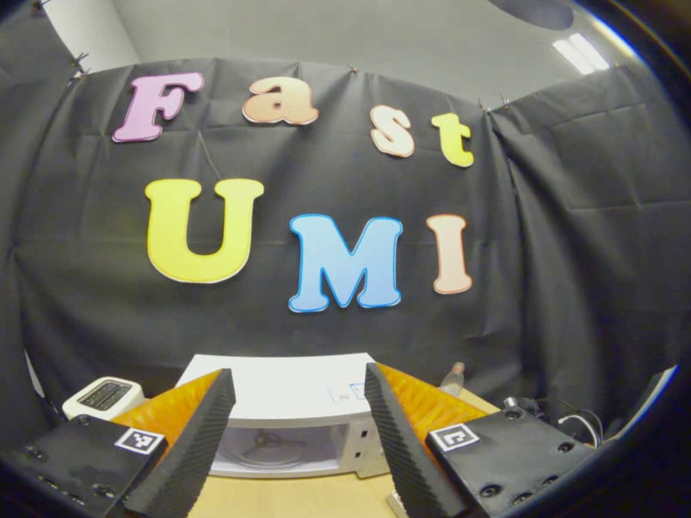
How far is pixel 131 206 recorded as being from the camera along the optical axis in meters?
0.588

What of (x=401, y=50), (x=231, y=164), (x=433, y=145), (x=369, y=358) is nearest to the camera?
(x=369, y=358)

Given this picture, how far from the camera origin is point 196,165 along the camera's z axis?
0.673 metres

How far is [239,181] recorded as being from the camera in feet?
2.344

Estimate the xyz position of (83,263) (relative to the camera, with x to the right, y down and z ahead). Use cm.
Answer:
(-72.3, 2.8, 51.1)

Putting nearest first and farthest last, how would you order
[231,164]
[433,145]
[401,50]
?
[231,164], [433,145], [401,50]

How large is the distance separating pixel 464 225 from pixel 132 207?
3.661ft

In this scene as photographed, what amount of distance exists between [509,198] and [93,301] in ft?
5.100

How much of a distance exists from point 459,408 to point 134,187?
0.873 meters

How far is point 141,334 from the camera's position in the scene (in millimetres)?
578

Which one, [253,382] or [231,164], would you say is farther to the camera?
[231,164]

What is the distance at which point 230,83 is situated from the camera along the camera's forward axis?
2.296 feet

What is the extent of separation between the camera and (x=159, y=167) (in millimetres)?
626

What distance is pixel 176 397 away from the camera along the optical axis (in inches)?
3.75

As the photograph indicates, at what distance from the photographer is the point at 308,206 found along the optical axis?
2.589ft

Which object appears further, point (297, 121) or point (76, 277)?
point (297, 121)

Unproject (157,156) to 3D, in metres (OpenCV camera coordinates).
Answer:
(-0.544, -0.349, 0.623)

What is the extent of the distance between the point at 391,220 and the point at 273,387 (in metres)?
0.654

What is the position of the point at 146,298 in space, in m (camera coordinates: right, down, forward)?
(-0.527, 0.130, 0.594)

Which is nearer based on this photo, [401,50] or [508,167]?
[508,167]

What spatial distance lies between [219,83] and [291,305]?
34.73 inches

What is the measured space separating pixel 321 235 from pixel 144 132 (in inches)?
27.11

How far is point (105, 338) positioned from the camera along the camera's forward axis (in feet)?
1.725
